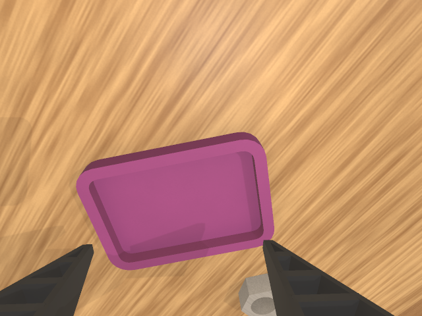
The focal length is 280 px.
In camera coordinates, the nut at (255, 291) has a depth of 7.0 in.
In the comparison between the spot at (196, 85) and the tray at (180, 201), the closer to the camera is the spot at (196, 85).
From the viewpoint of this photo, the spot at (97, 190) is 5.9 in away.
